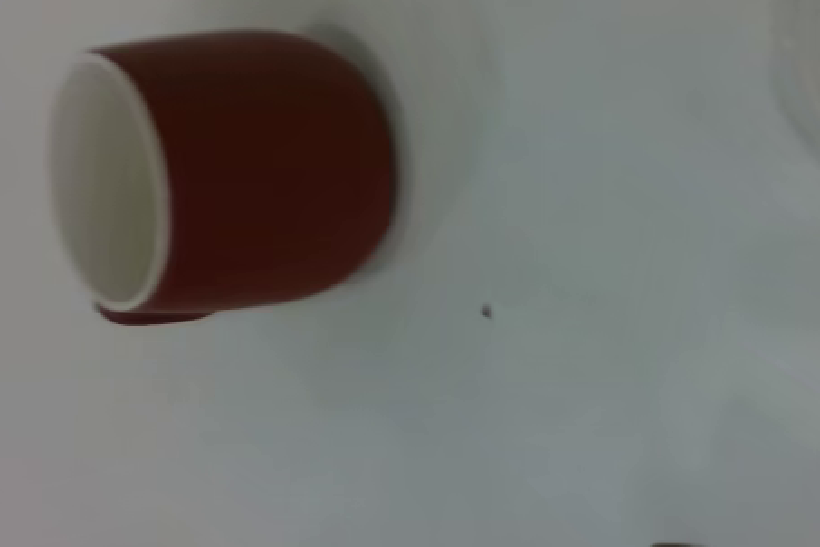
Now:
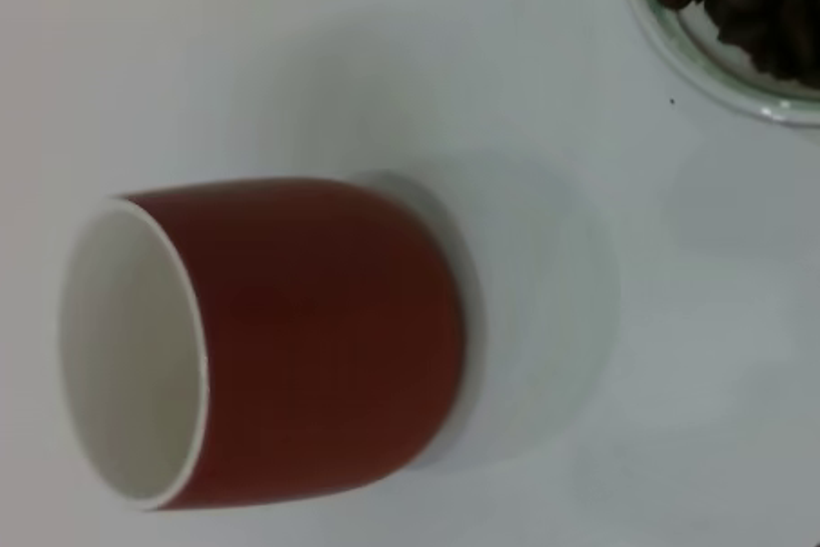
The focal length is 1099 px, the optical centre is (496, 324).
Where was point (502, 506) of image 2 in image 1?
[455, 264]
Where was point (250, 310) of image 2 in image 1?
[185, 102]
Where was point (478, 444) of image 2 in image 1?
[424, 221]
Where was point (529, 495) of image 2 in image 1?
[472, 242]
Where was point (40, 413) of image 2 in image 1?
[90, 399]
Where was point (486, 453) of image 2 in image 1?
[431, 225]
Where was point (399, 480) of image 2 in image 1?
[374, 289]
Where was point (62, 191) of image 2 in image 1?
hidden
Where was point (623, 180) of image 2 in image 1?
out of view
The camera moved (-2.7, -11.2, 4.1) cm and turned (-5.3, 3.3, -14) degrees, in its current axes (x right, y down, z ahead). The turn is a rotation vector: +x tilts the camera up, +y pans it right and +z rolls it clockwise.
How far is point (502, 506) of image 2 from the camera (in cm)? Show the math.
Match in image 1: (455, 264)
Lens distortion: small
Corrected for the turn = (455, 264) rotated by (5.3, -3.3, 14) degrees = (420, 146)
Disparity in y = 146 - 506 = -360 px
Pixels from centre = 146 - 324 = -178 px
Depth = (focal length × move down - pixels from centre × move ahead) / disparity = (1099 × (-11.2) - (-178) × 4.1) / (-360) = (-12308.8 - (-729.8)) / (-360) = -11579 / (-360) = 32.2 cm
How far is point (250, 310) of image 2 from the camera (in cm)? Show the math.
Match in image 1: (185, 102)
Lens distortion: small
Corrected for the turn = (185, 102) rotated by (5.3, -3.3, 14) degrees = (186, -90)
Disparity in y = -90 - 310 = -400 px
Pixels from centre = -90 - 324 = -414 px
Depth = (focal length × move down - pixels from centre × move ahead) / disparity = (1099 × (-11.2) - (-414) × 4.1) / (-400) = (-12308.8 - (-1697.4)) / (-400) = -10611.4 / (-400) = 26.5 cm
